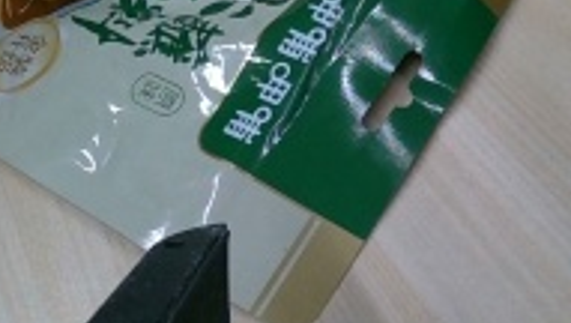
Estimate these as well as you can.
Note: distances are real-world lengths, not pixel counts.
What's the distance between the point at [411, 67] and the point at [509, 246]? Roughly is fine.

5cm

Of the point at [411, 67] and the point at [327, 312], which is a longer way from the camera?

The point at [411, 67]

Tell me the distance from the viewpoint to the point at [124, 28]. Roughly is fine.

20cm

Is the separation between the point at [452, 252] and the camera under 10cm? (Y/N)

N

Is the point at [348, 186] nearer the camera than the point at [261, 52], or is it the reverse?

The point at [348, 186]

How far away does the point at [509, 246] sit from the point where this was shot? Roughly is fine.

14cm

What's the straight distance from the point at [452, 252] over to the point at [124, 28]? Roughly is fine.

12cm

